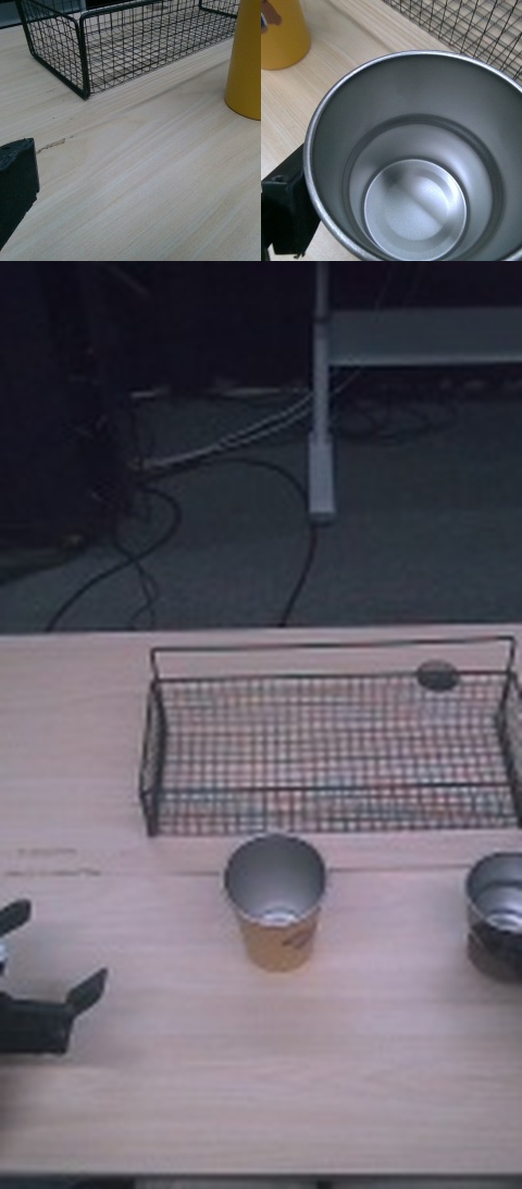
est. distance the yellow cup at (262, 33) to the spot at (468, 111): 163 millimetres.
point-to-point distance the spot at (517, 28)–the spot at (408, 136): 192 millimetres.
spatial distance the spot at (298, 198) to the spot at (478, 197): 80 millimetres.
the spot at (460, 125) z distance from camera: 109 millimetres.
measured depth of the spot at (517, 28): 231 millimetres.
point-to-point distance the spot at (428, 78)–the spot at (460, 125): 29 millimetres.
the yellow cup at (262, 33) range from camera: 177 millimetres.
